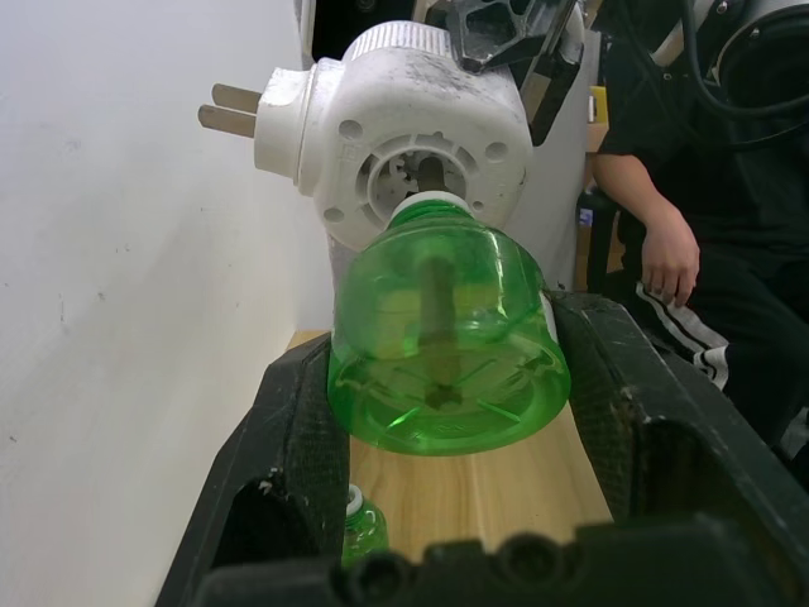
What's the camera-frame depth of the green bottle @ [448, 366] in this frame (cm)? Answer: 7.9 centimeters
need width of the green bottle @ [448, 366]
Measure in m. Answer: 0.037 meters
